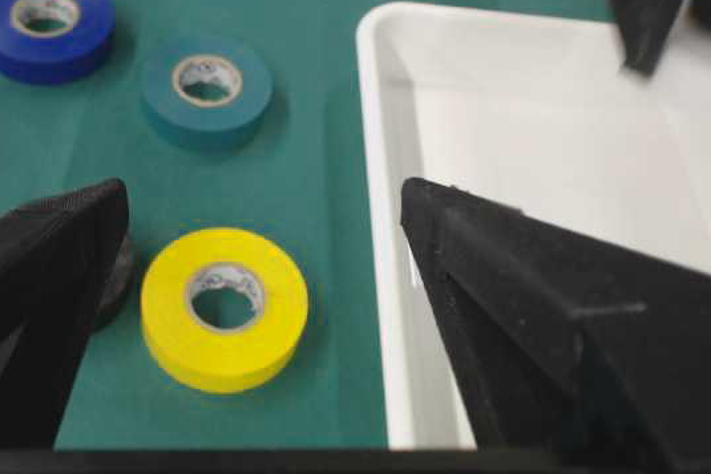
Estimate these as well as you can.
The teal roll at x=207, y=88 is approximately sixty-eight millimetres in width.
The width of the yellow roll at x=213, y=360 is seventy-three millimetres.
Of the teal roll at x=207, y=88 and the yellow roll at x=213, y=360, the lower depth value goes to the yellow roll.
